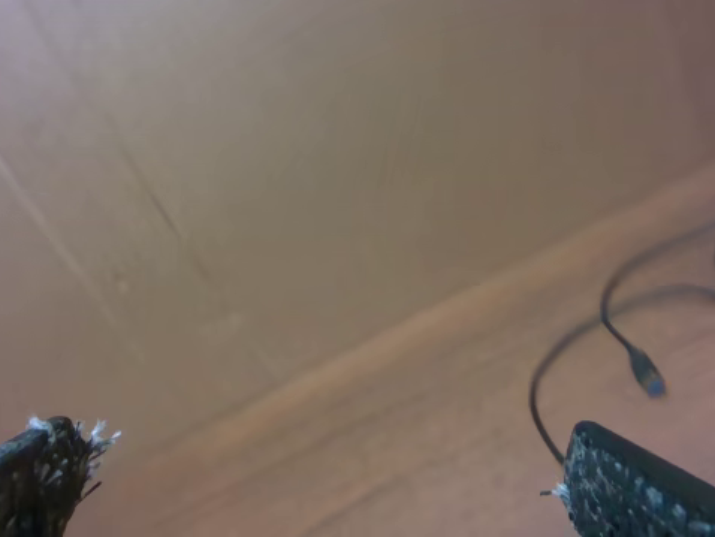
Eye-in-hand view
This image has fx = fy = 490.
How far must you still advance to be level with the plug in centimeters? No need to be exact.
Answer: 21 cm
Determine if the plug is positioned left of the end effector. True or false?
Answer: false
